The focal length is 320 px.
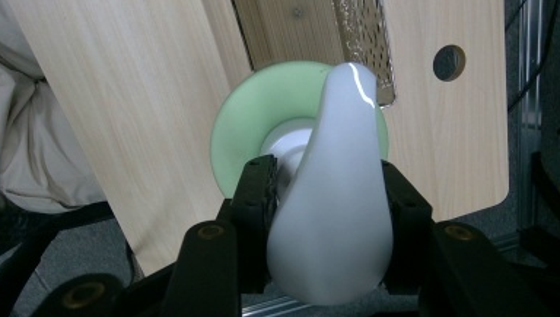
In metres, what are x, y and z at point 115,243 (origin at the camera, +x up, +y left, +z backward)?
(-0.305, 0.590, -1.150)

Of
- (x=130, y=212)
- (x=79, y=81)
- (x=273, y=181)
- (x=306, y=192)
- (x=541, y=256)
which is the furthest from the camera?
(x=541, y=256)

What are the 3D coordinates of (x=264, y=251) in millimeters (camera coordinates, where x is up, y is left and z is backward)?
(-24, 4, -82)

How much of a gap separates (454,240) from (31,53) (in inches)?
21.90

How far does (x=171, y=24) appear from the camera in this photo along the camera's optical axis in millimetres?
390

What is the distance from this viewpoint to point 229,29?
0.399 meters

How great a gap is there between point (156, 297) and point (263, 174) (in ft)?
0.142

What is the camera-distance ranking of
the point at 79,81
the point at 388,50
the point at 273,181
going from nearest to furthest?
the point at 273,181 < the point at 388,50 < the point at 79,81

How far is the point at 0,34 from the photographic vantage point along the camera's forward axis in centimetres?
41.5

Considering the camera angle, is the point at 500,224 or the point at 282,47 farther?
the point at 500,224

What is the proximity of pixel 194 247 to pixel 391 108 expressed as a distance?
43.0 cm

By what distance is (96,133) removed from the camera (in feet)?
1.381

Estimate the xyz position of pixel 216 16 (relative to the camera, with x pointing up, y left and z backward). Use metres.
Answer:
(0.174, 0.078, -0.393)

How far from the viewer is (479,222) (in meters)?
1.279

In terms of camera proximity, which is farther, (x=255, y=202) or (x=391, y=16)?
(x=391, y=16)

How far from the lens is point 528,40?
1.065 metres

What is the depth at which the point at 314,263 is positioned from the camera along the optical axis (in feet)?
0.260

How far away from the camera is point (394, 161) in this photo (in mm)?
473

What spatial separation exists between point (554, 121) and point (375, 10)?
1248 millimetres

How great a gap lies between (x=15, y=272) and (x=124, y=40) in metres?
0.493

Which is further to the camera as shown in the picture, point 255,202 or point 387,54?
point 387,54

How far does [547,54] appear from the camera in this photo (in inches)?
42.72

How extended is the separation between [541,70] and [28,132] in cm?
146.9
